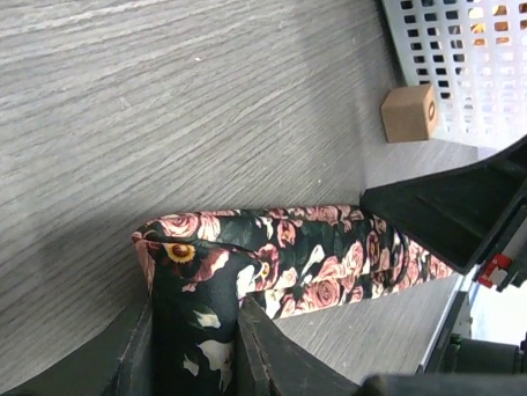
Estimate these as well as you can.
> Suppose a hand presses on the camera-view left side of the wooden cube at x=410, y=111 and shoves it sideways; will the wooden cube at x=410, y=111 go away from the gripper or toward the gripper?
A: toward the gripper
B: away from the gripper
B
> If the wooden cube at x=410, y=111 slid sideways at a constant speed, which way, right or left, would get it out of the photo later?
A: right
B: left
B
